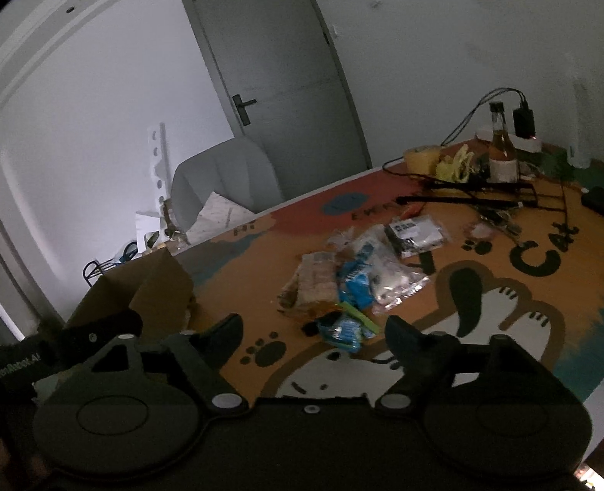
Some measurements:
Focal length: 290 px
Q1. Which is closer: the grey chair at pixel <223, 180>, the door at pixel <281, 91>?
A1. grey chair

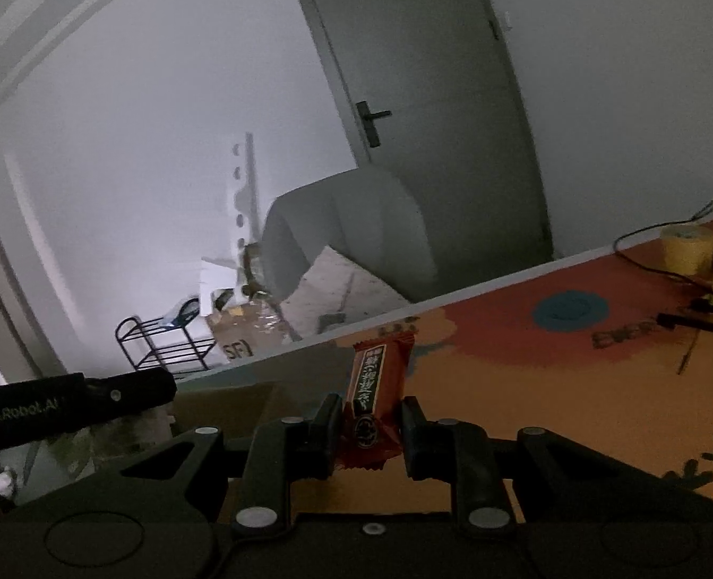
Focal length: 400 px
Q2. Which is closer: the yellow tape roll at pixel <687, 248>, the red-orange snack bar wrapper at pixel <374, 394>?
A2. red-orange snack bar wrapper

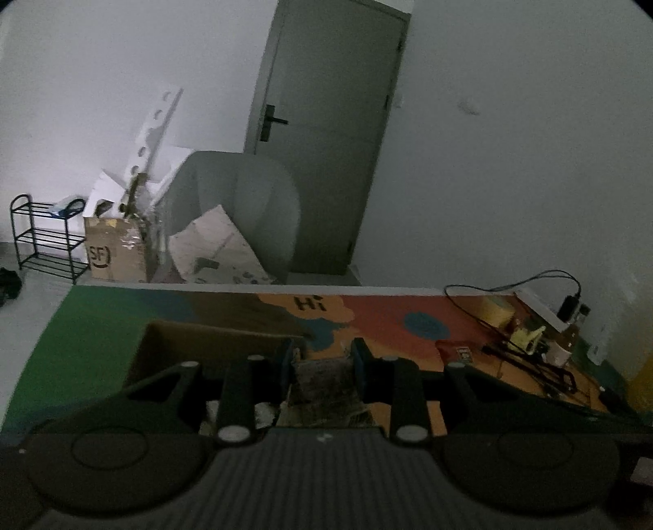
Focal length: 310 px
Q3. Which is closer: the table mat at pixel <388, 314>, the open cardboard box at pixel <204, 343>?
A3. open cardboard box

